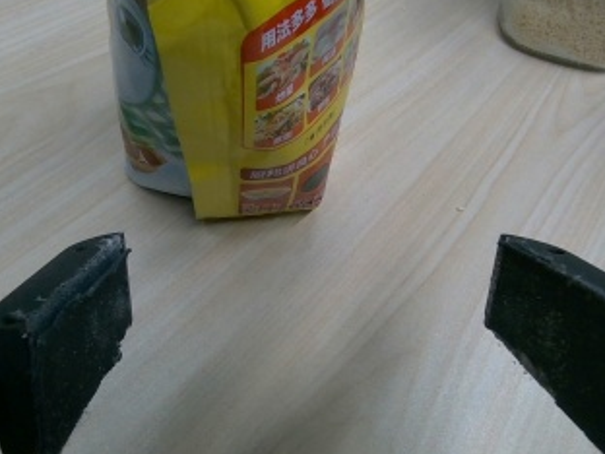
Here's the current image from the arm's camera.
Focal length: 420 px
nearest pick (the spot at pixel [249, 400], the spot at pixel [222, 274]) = spot at pixel [249, 400]
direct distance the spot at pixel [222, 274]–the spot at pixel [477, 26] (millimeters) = 220
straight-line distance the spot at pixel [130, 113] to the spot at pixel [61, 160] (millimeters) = 68
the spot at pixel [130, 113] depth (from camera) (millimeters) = 116
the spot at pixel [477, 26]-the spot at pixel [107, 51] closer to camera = spot at pixel [107, 51]
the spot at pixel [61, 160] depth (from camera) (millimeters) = 163
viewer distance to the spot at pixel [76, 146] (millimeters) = 168
